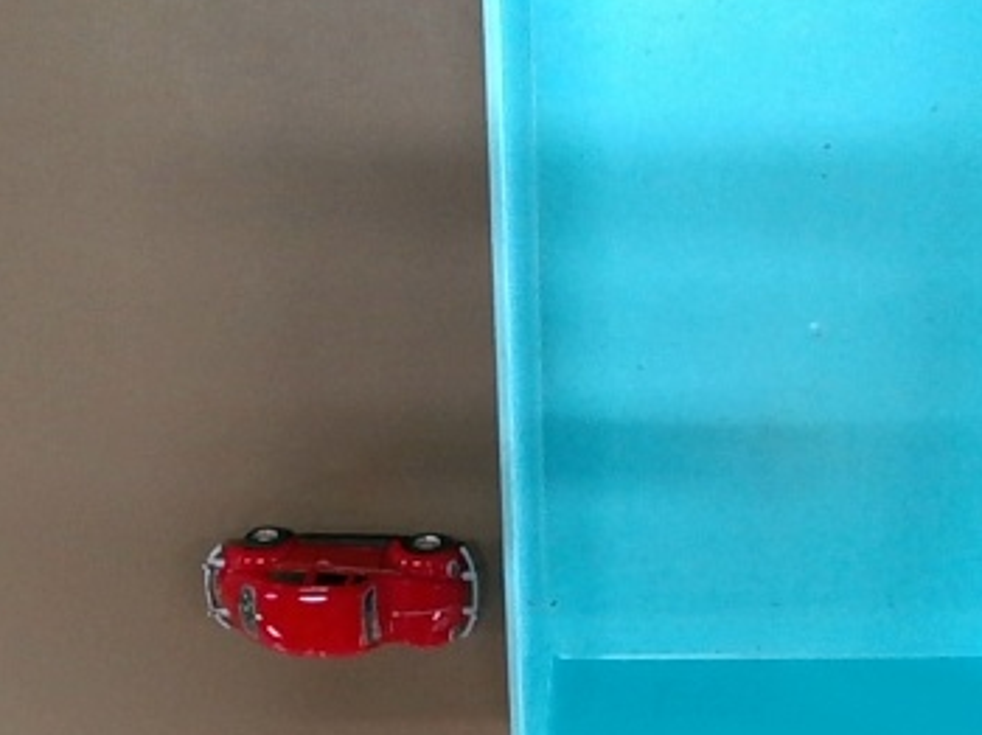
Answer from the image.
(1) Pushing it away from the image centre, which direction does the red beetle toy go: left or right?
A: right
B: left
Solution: B: left
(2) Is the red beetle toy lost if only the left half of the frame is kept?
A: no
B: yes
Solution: A: no
